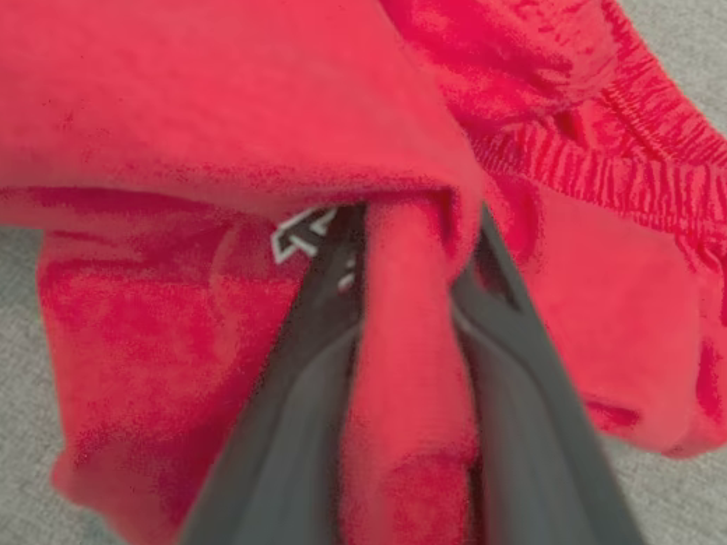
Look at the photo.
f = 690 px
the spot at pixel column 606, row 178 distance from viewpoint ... 16.5 centimetres.
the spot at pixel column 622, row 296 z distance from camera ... 14.8 centimetres.
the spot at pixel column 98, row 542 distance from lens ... 15.1 centimetres.
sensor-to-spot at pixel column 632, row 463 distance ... 16.7 centimetres.
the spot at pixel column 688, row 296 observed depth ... 15.2 centimetres.
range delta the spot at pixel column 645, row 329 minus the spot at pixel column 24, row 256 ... -2.2 centimetres.
